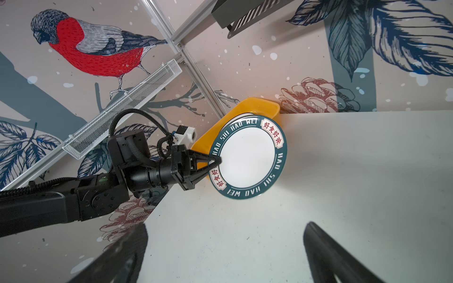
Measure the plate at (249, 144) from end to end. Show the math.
Physical size: about 17.4 cm
Edge pixels: (247, 198), (248, 115)
Size in the image = sqrt((248 - 247)^2 + (198 - 115)^2) = 83 px
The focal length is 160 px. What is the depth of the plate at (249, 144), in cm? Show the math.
Depth = focal length * physical size / size in the image = 160 * 17.4 / 83 = 33.5 cm
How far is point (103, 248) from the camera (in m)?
0.614
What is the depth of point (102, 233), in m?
0.608
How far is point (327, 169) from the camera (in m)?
0.378
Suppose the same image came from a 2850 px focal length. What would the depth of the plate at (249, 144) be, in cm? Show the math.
Depth = focal length * physical size / size in the image = 2850 * 17.4 / 83 = 597.5 cm
